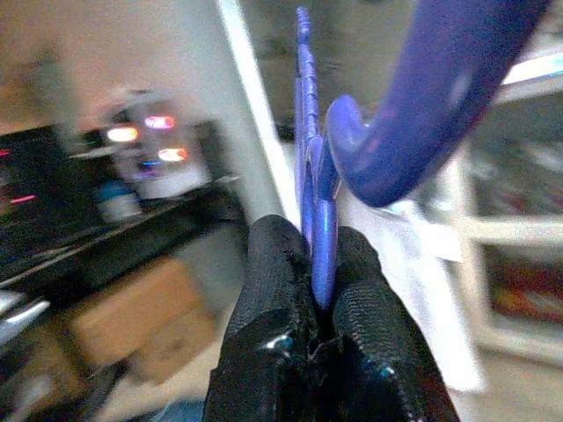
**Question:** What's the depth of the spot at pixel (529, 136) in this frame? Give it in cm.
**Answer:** 86.1

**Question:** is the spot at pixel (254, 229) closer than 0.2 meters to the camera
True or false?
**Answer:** true

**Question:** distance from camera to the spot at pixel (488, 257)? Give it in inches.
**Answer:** 40.5

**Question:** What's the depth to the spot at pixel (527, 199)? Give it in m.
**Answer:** 0.922

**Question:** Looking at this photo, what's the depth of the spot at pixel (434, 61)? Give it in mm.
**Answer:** 55

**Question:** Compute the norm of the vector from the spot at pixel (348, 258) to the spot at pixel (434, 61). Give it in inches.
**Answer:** 1.6

